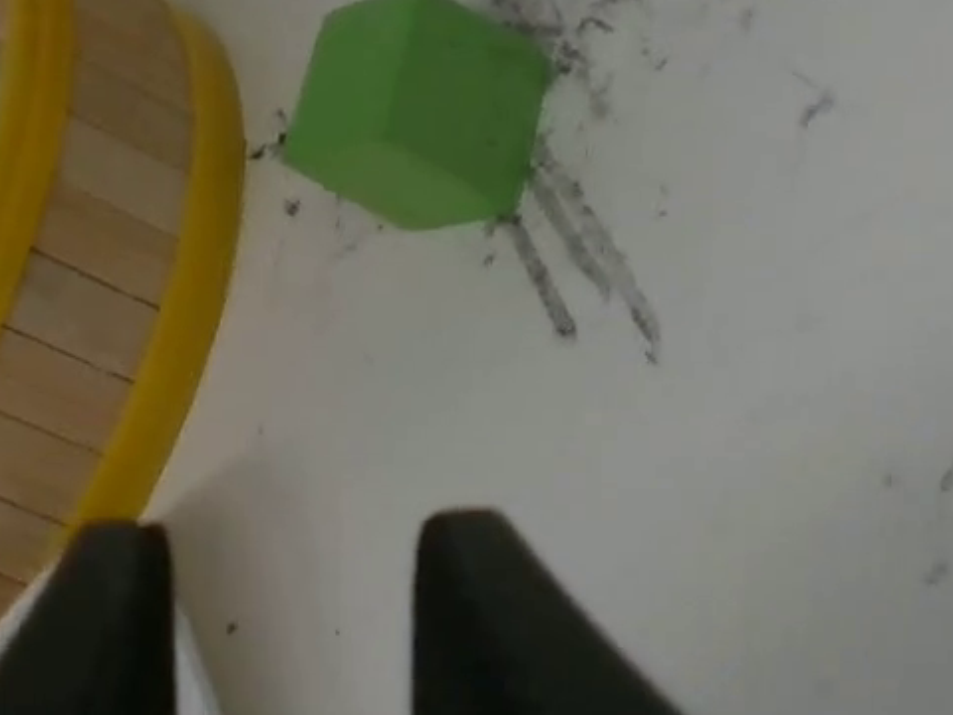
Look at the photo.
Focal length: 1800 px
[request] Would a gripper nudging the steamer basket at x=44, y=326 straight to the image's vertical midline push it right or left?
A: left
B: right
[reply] B
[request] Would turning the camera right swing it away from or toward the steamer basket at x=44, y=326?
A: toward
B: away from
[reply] B
